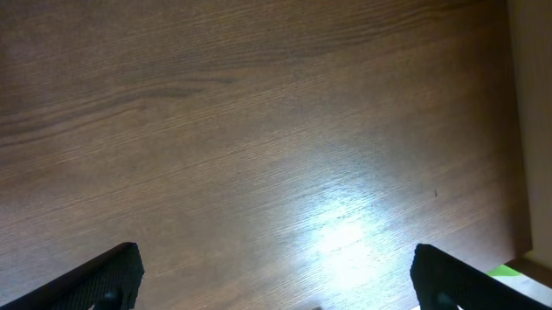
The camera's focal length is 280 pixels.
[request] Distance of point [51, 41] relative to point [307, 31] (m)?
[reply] Approx. 0.257m.
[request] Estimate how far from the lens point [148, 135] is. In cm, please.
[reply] Approx. 29.7cm.
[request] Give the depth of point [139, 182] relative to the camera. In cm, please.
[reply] Approx. 30.2cm.
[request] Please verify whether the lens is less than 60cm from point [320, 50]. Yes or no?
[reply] Yes.
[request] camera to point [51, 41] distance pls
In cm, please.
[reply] Approx. 26.5cm.
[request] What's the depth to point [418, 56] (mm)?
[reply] Approx. 356mm.
